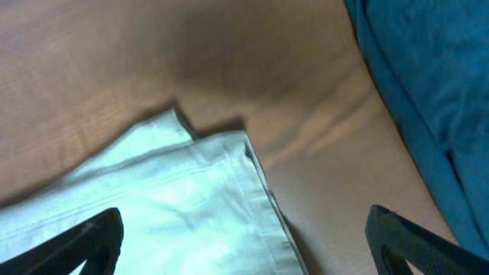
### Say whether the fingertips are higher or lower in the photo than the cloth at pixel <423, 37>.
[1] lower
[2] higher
[1]

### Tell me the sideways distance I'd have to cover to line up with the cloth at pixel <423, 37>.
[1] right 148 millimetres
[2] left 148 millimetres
[1]

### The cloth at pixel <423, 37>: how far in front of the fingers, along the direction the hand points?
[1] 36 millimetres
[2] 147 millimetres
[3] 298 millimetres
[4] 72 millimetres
[2]

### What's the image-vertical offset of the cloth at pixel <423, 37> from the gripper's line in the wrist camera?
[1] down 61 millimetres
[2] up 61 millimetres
[2]

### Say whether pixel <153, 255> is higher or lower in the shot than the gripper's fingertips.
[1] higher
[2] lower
[2]

